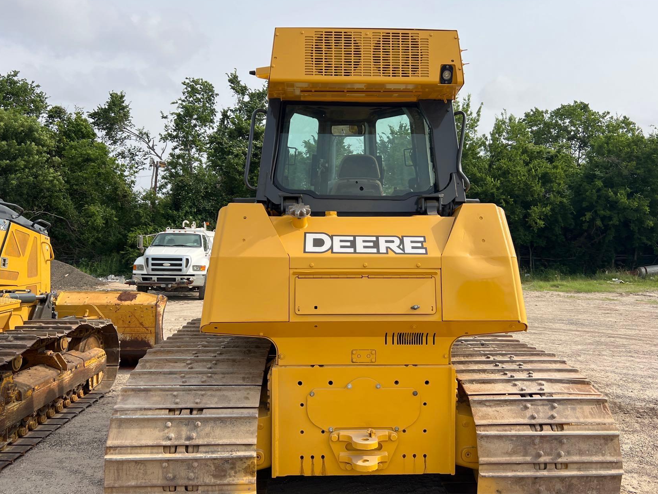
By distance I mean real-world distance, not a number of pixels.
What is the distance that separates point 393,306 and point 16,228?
4817 millimetres

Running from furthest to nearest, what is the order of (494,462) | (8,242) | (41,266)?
(41,266)
(8,242)
(494,462)

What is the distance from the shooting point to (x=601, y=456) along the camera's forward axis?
330 centimetres

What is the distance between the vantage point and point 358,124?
441 cm

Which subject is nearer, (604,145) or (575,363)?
(575,363)

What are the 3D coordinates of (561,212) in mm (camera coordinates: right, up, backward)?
(11340, 1660, -29217)

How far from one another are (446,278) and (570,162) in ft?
100

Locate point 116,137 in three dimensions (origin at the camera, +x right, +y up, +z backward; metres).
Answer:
(-13.20, 6.77, -37.51)

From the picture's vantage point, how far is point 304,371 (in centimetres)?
355

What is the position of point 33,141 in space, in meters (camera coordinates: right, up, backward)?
(-14.02, 5.00, -28.64)

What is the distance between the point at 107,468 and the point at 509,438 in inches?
87.6

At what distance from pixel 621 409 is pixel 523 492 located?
12.9 ft

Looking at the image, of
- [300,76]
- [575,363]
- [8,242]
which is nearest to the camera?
[300,76]

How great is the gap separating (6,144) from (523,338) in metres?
25.2

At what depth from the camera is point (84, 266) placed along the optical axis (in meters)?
28.9

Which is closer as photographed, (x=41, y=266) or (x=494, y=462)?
(x=494, y=462)

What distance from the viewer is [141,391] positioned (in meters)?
3.52

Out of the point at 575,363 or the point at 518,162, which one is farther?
the point at 518,162

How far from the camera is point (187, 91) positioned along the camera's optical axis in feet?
115

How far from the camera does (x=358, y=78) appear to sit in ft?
13.0

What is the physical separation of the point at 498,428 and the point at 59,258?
30688 mm

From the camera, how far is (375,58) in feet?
13.1

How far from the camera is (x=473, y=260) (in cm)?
346
